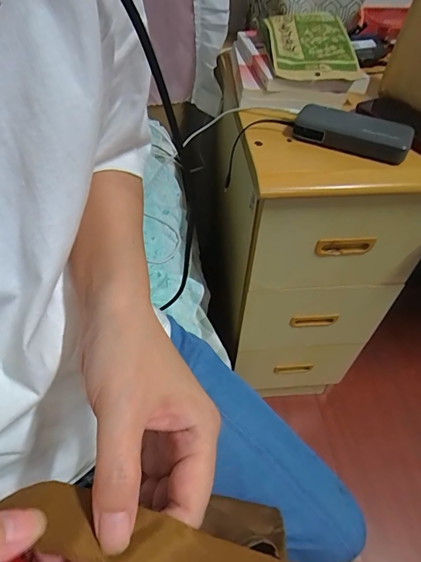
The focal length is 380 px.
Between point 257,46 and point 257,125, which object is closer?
point 257,125

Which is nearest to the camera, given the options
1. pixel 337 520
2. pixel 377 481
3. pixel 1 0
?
pixel 1 0

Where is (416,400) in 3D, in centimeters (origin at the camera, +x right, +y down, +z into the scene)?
(61.1, 35.5, 111.6)

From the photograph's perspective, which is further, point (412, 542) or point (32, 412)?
point (412, 542)

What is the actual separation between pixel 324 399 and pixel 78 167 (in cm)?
107.1

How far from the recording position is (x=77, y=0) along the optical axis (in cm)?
18.2

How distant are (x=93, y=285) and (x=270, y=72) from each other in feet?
1.753

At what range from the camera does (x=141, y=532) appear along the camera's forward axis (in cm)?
16.2

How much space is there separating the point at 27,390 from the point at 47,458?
8.3cm

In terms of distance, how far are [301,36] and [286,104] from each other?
0.193m

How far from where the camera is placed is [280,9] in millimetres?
747

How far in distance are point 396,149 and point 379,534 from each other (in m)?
0.837

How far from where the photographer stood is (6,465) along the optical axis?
0.917 ft

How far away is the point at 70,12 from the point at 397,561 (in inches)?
42.77

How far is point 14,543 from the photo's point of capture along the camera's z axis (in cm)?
15.8

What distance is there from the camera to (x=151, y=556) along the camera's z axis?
6.07 inches

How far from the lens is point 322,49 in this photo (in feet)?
2.146

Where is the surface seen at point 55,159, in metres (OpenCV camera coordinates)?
(-0.082, -0.065, 0.199)

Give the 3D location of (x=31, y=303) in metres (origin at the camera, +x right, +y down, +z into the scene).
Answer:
(-0.105, 0.013, 0.220)

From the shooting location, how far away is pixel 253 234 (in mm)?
593

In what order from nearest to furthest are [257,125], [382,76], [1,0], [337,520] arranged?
[1,0] < [337,520] < [257,125] < [382,76]

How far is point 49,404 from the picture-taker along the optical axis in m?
0.278
